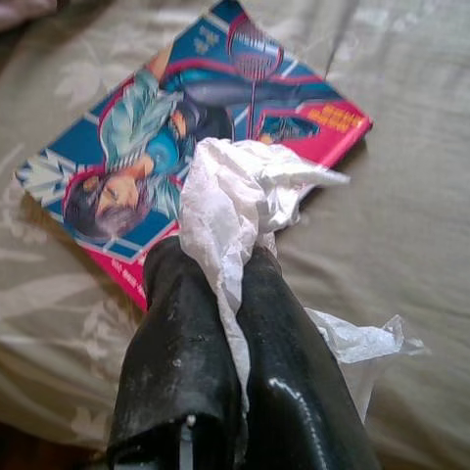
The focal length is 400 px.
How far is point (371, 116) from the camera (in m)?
0.30
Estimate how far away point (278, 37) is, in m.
0.30
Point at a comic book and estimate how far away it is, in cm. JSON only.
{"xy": [109, 178], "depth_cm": 26.8}
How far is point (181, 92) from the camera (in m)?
0.28
